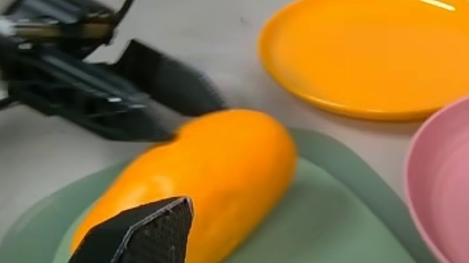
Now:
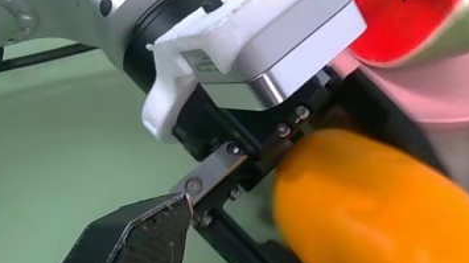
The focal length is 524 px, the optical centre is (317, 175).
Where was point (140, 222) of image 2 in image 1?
on the gripper
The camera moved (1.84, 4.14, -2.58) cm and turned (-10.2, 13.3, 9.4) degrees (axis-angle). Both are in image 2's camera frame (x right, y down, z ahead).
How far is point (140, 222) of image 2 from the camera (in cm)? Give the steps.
In image 1: it moves with the camera, so can't triangulate
Estimated depth ≈ 7.9 cm
